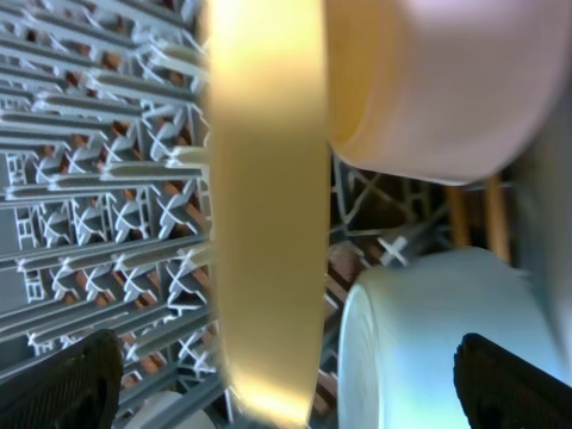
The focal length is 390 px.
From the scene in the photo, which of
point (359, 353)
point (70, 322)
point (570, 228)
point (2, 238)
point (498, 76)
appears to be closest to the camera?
point (498, 76)

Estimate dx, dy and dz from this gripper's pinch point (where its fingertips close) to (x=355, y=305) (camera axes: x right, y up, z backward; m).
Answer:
(0.027, -0.002, -0.055)

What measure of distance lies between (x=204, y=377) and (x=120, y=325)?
0.087 metres

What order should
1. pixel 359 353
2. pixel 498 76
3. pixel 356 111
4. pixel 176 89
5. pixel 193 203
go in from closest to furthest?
pixel 498 76, pixel 356 111, pixel 359 353, pixel 176 89, pixel 193 203

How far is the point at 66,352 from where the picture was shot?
0.078 metres

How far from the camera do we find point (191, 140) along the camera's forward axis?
0.288 m

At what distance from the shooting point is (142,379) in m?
0.315

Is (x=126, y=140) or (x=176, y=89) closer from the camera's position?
(x=176, y=89)

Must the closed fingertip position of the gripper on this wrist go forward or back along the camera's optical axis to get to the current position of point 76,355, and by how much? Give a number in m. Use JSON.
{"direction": "back", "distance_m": 0.017}

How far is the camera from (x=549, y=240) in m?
0.192

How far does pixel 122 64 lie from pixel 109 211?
123mm

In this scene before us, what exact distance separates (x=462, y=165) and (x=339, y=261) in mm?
126

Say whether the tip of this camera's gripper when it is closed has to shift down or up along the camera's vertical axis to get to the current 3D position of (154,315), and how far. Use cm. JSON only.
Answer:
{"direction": "down", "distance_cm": 4.7}

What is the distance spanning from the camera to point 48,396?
0.068 metres

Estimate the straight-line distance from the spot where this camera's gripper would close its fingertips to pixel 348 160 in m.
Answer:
0.081

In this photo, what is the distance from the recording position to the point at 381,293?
0.455 feet

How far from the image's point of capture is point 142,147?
310mm

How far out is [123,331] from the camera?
1.063 feet

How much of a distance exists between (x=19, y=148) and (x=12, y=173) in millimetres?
33

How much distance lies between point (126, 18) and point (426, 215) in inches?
10.55

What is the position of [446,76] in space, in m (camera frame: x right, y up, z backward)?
(0.047, 0.040, -0.112)

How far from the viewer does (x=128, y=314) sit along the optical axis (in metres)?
0.329

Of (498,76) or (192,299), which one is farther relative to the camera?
(192,299)

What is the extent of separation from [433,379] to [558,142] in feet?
0.464

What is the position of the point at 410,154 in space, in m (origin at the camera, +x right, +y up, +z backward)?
(0.043, 0.021, -0.132)

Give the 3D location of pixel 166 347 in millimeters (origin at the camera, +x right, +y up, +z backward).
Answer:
(-98, -109, -317)

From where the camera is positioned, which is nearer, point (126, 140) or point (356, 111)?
point (356, 111)
